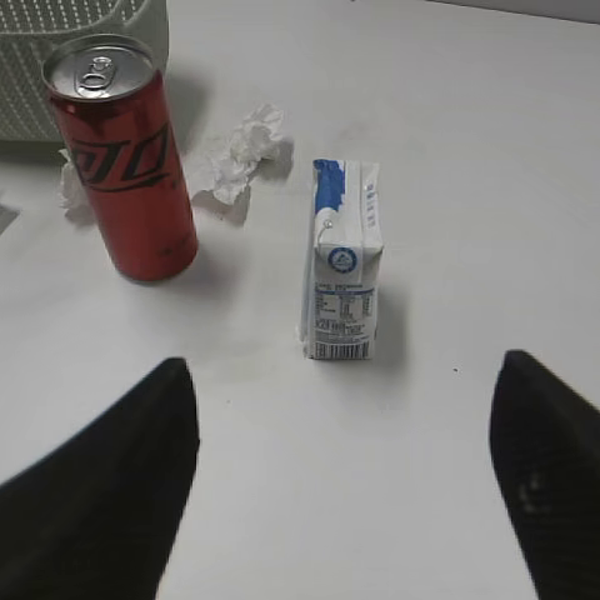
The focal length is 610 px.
Quick check: fingertips to the can near (104,81), along the approach axis, how far, in inches? A rough figure will do. Number only. Answer: 8
lateral offset of the can near (104,81) from the gripper fingers, in inches? A rough figure will do. Answer: left by 4
how much sideways and how much vertical for the gripper to target the basket near (4,38)
Use inches. A rough figure will do. Answer: left by 8; up by 2
How far must you still advance to be level with the basket near (4,38), in inches? A rough figure will do. Number only. Answer: 11
